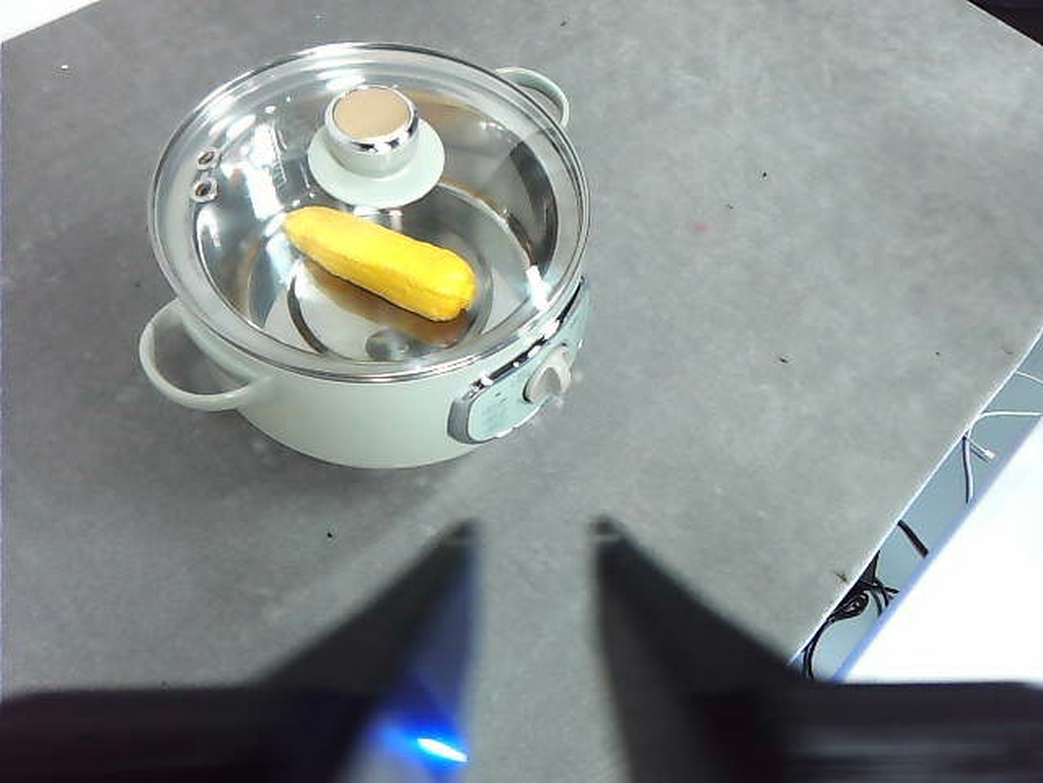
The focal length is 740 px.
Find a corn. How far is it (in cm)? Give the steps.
Location: (382, 261)
Edges: (284, 218), (473, 299)
Size in the image = √((473 − 284)² + (299 − 218)²) = 206 px
Real size ≈ 13.1 cm
Distance = focal length × real size / size in the image = 740 × 13.1 / 206 = 47.1 cm
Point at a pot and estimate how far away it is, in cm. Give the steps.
Location: (357, 431)
Edges: (151, 241), (581, 268)
Size in the image = √((581 − 151)² + (268 − 241)²) = 431 px
Real size ≈ 22.8 cm
Distance = focal length × real size / size in the image = 740 × 22.8 / 431 = 39.1 cm
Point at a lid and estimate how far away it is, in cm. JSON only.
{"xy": [497, 154], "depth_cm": 48.4}
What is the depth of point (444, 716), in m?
0.10
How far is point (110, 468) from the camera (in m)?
0.47
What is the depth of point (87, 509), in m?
0.46
